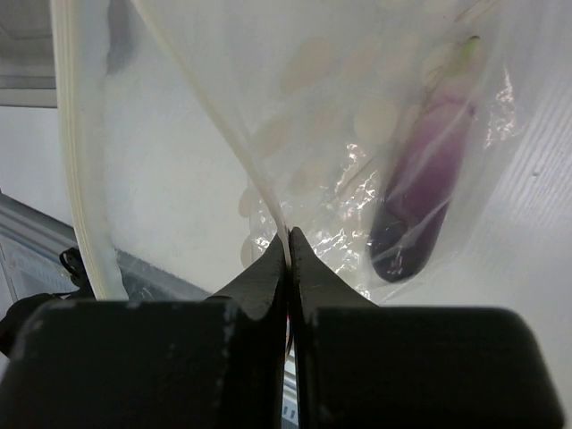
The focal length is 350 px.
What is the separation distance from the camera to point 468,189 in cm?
26.9

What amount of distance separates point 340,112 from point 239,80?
97mm

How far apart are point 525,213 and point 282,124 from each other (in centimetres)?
20.7

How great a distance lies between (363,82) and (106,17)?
0.268 meters

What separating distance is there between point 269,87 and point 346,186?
11.0 centimetres

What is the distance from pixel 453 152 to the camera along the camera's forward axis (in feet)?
0.865

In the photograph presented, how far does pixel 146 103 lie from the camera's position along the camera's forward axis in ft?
1.210

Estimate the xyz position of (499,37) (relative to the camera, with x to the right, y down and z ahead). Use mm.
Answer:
(137, -117, 226)

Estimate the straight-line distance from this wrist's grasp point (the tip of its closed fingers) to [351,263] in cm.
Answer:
19.8

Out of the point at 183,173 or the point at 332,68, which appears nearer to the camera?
the point at 332,68

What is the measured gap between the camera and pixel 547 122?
0.233m

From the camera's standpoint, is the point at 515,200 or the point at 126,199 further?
the point at 126,199

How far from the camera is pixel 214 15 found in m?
0.300

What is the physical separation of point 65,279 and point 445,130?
616 mm

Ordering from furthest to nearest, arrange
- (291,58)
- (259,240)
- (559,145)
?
(259,240), (291,58), (559,145)

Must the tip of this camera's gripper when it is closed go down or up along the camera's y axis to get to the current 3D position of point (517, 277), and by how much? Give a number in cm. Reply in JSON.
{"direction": "down", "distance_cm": 3.2}

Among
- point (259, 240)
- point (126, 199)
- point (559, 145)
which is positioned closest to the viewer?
point (559, 145)

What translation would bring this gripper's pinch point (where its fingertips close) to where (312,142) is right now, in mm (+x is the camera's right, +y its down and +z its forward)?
(21, -82, 159)

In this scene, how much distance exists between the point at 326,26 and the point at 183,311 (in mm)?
282

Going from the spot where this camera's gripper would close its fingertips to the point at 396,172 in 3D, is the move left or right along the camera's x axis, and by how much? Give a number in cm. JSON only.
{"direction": "right", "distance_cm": 8.9}

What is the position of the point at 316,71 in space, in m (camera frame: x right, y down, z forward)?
(0.022, -0.118, 0.283)

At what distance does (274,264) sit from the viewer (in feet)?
0.352

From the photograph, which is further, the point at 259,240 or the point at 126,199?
the point at 126,199

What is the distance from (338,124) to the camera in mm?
293

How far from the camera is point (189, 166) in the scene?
37.8cm

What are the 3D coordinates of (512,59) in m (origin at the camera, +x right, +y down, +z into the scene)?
(0.146, -0.103, 0.227)

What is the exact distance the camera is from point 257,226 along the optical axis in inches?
14.59
